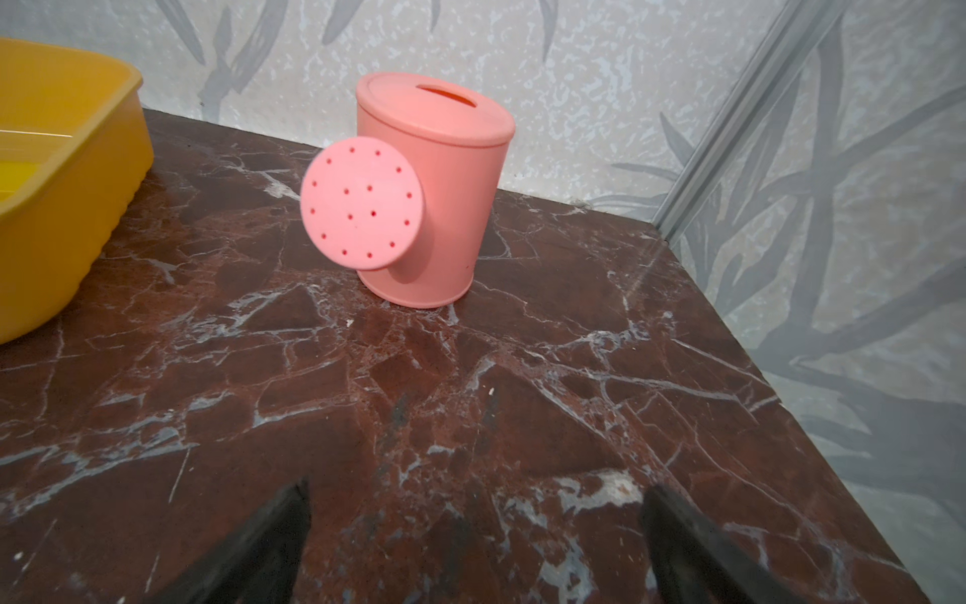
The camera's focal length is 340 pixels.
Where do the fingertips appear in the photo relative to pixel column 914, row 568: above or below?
The fingertips appear above pixel column 914, row 568 in the photo.
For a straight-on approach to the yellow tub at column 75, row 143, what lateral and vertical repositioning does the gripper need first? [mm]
I'd say 206 mm to the left and 78 mm up.
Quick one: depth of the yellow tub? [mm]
About 180 mm from the camera.
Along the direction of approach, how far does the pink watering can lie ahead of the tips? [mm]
Close to 59 mm.
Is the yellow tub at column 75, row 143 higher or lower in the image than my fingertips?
The yellow tub at column 75, row 143 is higher in the image.
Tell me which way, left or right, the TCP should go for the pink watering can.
It's left for the pink watering can.
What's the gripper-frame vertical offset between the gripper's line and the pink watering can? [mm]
69 mm up in the tool frame.
